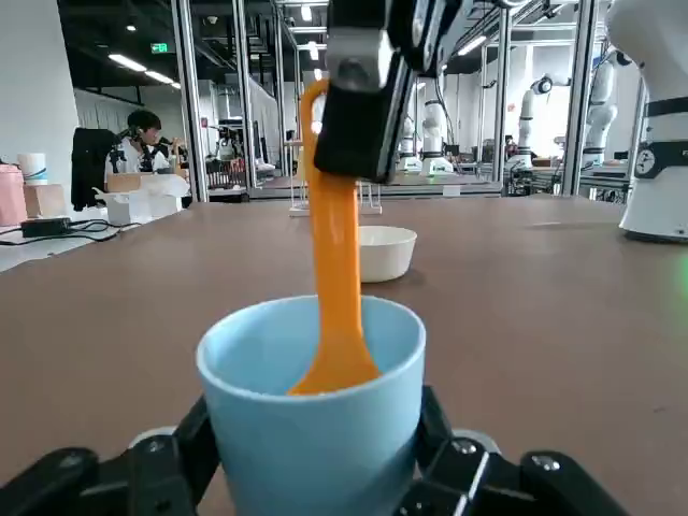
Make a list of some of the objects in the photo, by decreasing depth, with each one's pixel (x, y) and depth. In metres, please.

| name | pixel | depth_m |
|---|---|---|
| cardboard box | [44, 200] | 1.195 |
| white paper cup | [32, 166] | 1.183 |
| pink container | [13, 208] | 1.053 |
| black power adapter | [61, 226] | 0.906 |
| white bowl | [386, 253] | 0.459 |

